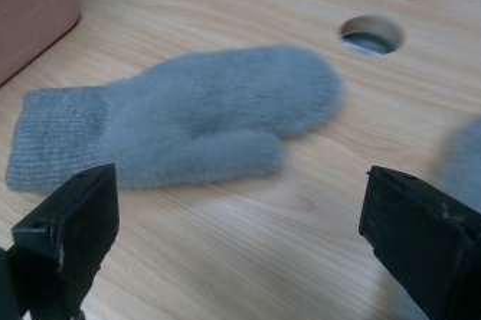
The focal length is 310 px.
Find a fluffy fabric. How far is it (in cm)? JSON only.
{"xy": [189, 123], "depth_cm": 19.9}
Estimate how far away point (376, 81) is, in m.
0.235
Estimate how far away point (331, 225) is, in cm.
18.5
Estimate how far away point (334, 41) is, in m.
0.261
